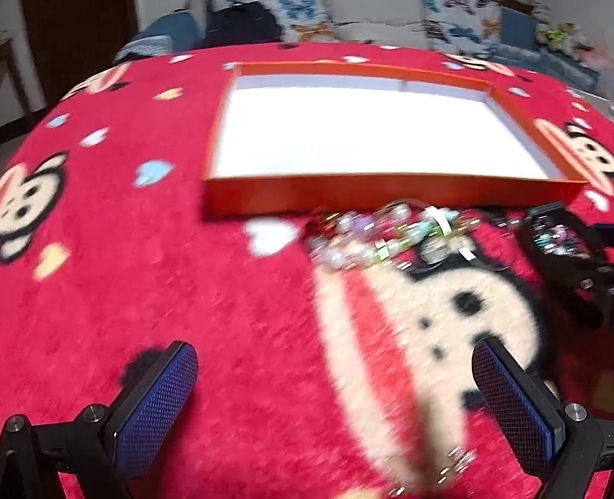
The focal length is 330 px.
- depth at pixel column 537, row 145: 26.1 cm
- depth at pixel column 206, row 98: 31.8 cm
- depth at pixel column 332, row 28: 145.7 cm
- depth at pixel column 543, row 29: 152.2 cm
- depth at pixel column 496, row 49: 157.3 cm
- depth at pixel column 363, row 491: 10.8 cm
